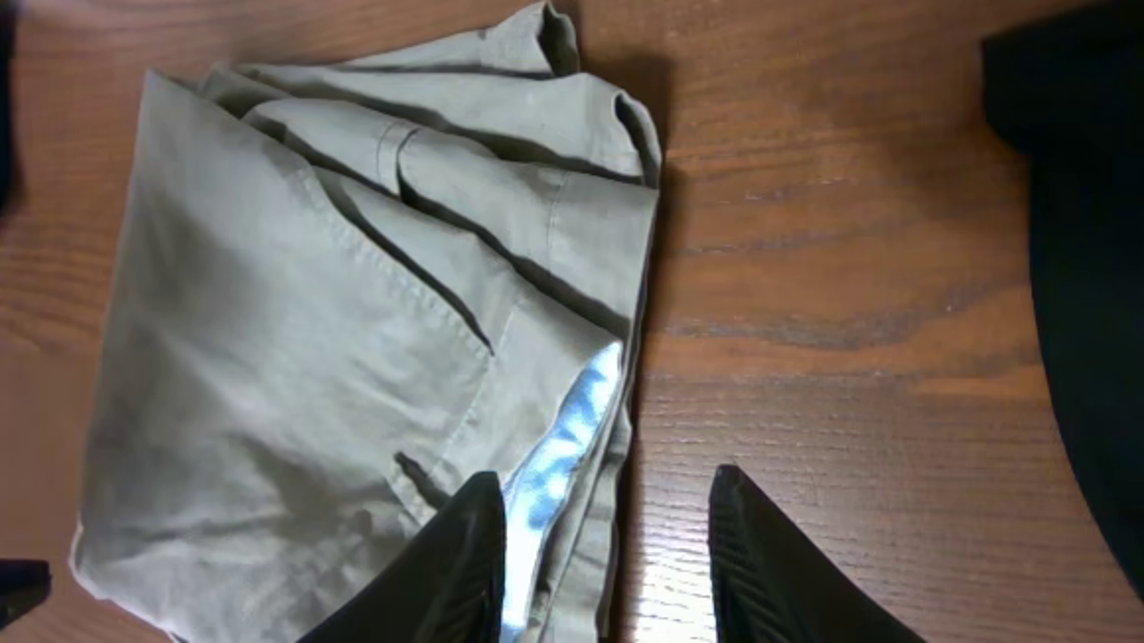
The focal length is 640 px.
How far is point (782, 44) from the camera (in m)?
0.23
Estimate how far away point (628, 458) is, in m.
0.25
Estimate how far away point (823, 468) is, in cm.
21.6
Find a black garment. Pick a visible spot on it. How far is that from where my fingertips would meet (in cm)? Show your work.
Where the fingertips would meet: pixel (600, 520), depth ≈ 9.5 cm
Black garment: pixel (1101, 77), depth ≈ 17.3 cm
Ahead = object depth - fingertip depth = 17.3 - 9.5 = 7.8 cm
Right of the fingertips ≈ 13.7 cm
Down from the fingertips ≈ -9.2 cm
Total distance = sqrt(ahead^2 + right^2 + down^2) = sqrt(7.8^2 + 13.7^2 + (-9.2)^2) = 18.3 cm
